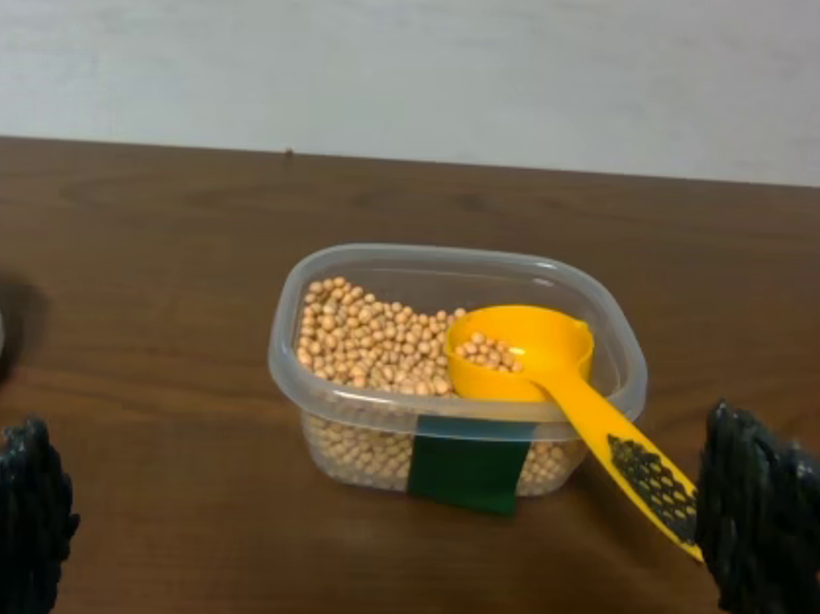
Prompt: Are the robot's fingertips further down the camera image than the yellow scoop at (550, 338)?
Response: Yes

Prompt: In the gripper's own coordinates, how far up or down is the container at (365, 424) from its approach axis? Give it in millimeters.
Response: Down by 87mm

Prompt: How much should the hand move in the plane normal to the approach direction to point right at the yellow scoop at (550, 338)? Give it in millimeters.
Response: Right by 85mm and down by 87mm

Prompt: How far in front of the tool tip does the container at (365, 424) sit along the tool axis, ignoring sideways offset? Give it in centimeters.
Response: 12.2cm

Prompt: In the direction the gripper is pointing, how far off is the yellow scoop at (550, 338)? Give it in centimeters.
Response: 18.4cm

